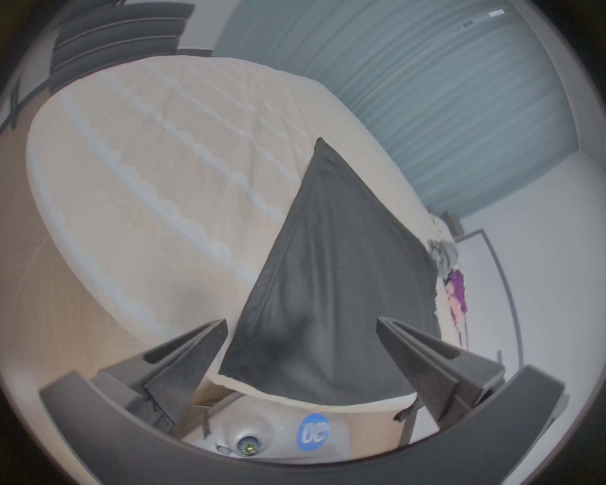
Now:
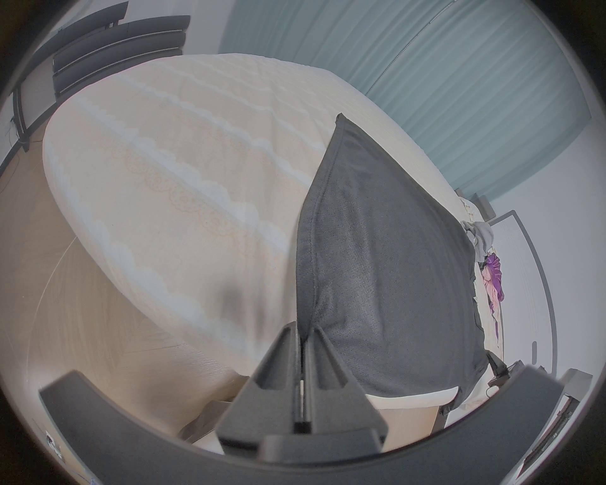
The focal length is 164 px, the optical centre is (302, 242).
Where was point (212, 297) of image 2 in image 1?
[193, 326]
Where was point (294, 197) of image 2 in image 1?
[264, 234]
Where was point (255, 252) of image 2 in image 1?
[228, 288]
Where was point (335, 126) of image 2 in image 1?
[313, 152]
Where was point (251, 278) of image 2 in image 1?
[225, 310]
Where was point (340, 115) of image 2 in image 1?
[320, 139]
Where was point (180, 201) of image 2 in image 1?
[163, 240]
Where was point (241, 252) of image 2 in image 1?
[217, 288]
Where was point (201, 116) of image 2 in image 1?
[183, 142]
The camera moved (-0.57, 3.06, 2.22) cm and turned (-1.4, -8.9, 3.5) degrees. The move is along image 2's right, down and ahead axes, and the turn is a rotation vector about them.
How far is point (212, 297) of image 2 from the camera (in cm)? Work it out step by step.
Match in image 1: (193, 326)
Lens distortion: too large to triangulate
Estimated depth ≈ 9.1 cm
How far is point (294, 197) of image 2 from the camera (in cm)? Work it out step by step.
Match in image 1: (264, 234)
Lens distortion: small
With the camera's turn undone = (264, 234) rotated by (1.4, 8.9, -3.5) degrees = (290, 232)
Parallax in y = 232 - 197 = 35 px
Pixels from centre = 232 - 242 = -10 px
Depth = (focal length × move down - pixels from centre × move ahead) / parallax = (164 × 3.06 - (-10) × 2.22) / 35 = (501.84 - (-22.2)) / 35 = 524.04 / 35 = 15.0 cm
